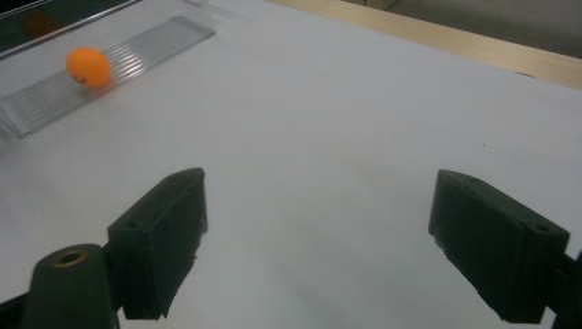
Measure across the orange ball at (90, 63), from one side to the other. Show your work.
True span ~ 3.8 cm
Edge pixels: (81, 83), (97, 51)
Span in pixels = sqrt((97 - 81)**2 + (83 - 51)**2) = 36 px
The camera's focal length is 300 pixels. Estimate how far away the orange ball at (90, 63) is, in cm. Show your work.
Distance = focal length * true span / span in pixels = 300 * 3.8 / 36 = 31.7 cm
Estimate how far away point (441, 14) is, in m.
1.768
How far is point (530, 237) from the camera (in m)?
0.064
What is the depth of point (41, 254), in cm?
21.0
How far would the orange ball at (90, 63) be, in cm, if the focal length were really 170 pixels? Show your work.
Distance = focal length * true span / span in pixels = 170 * 3.8 / 36 = 17.9 cm
